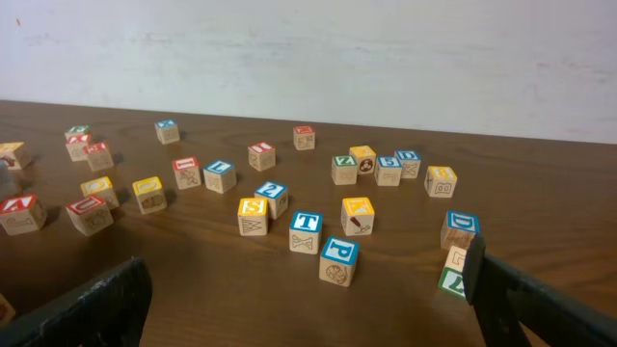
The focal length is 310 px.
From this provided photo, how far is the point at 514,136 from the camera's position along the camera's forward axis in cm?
58.7

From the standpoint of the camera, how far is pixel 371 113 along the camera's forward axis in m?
0.60

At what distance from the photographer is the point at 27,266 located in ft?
1.00

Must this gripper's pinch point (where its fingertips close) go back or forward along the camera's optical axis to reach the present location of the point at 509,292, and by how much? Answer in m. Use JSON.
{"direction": "back", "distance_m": 0.021}

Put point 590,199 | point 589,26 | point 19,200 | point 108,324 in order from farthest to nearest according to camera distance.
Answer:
point 589,26, point 590,199, point 19,200, point 108,324

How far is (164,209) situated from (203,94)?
0.32 meters

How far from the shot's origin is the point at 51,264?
30.8 centimetres

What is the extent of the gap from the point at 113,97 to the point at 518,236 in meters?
0.76

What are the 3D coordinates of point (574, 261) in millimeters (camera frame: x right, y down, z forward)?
(288, 96, 332)

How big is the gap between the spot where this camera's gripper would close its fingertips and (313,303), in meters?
0.20

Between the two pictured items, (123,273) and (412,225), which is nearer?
(123,273)

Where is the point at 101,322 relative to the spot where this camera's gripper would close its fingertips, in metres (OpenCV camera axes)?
(-0.044, -0.002, -0.027)

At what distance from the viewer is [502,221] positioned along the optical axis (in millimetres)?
383

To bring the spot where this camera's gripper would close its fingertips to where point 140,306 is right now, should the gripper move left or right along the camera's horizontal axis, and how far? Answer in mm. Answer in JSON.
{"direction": "left", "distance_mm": 44}

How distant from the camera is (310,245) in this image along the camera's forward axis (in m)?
0.32

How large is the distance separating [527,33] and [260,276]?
55.1cm

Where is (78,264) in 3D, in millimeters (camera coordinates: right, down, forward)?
(-226, 92, 309)

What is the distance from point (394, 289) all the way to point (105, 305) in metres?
0.27

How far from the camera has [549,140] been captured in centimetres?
58.3

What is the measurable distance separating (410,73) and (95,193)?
51.0cm

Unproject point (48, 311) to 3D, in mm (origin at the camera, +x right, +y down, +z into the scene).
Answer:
(-51, 28, 61)

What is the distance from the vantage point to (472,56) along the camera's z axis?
52.5cm

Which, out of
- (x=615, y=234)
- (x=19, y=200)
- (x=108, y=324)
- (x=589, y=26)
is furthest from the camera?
(x=589, y=26)

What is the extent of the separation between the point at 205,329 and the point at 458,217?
272 millimetres

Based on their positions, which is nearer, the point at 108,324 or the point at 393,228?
the point at 108,324

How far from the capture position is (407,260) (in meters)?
0.32
